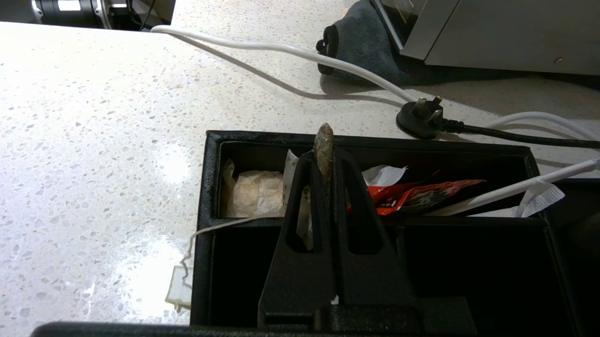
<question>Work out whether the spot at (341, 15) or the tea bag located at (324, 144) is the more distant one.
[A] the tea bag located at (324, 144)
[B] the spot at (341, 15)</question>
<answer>[B] the spot at (341, 15)</answer>
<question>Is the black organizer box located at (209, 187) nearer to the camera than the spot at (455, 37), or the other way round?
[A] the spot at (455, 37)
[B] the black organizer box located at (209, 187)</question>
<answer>[B] the black organizer box located at (209, 187)</answer>
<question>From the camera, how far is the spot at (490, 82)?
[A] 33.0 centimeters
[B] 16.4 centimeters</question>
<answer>[A] 33.0 centimeters</answer>
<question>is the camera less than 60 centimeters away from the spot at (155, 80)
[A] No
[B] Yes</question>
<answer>[B] Yes</answer>
